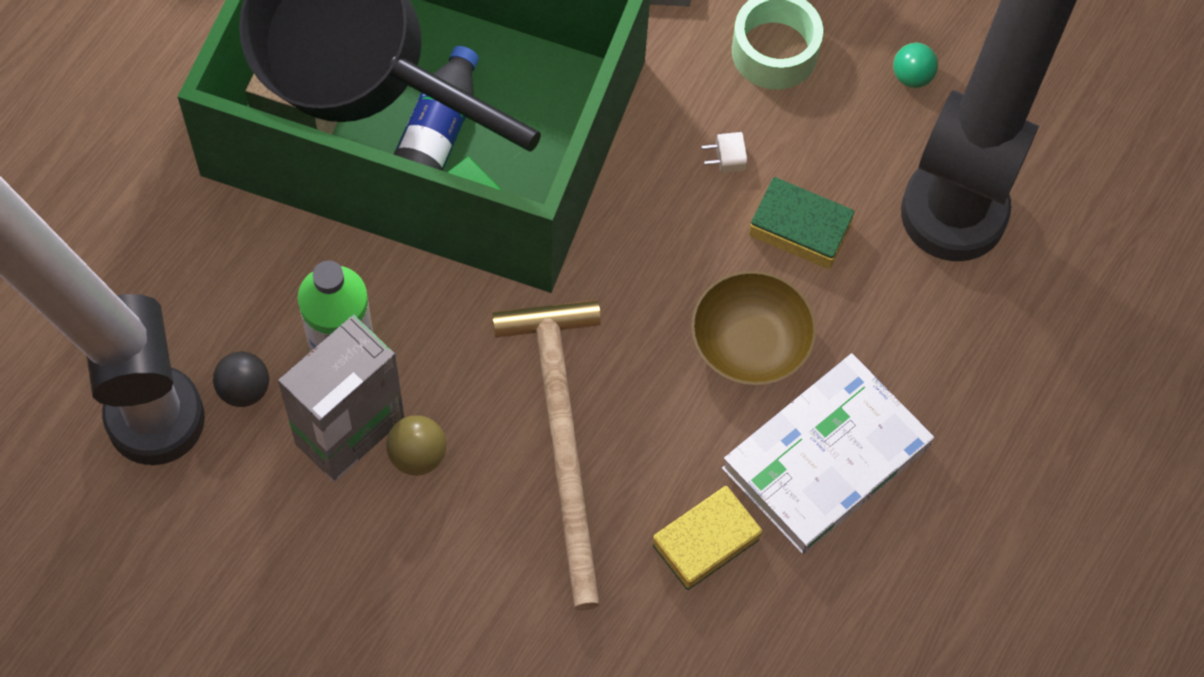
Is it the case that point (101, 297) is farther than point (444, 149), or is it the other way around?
point (444, 149)

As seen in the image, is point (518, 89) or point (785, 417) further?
point (518, 89)

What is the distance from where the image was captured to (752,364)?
7.684 feet

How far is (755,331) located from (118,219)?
68.4cm

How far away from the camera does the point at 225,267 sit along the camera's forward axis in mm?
2376

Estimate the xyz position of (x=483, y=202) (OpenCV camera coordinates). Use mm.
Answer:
(-117, -134, 2236)

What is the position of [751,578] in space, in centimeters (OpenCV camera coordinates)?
(14.9, 24.0, 225.2)

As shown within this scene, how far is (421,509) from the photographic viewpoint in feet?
7.46

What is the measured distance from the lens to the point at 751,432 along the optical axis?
2.32 meters

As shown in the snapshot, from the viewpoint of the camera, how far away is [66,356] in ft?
7.64

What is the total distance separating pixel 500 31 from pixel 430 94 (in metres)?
0.29

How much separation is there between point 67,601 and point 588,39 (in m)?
0.81

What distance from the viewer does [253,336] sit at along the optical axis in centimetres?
234.5

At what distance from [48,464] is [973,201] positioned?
38.52 inches

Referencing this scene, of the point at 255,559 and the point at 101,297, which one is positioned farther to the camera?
the point at 255,559

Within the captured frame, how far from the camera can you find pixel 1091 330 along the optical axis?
7.783 feet

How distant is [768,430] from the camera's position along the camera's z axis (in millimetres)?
2285

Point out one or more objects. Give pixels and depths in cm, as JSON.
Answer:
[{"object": "bowl", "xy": [753, 327], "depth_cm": 235.9}, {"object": "plug", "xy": [729, 152], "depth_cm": 241.7}]
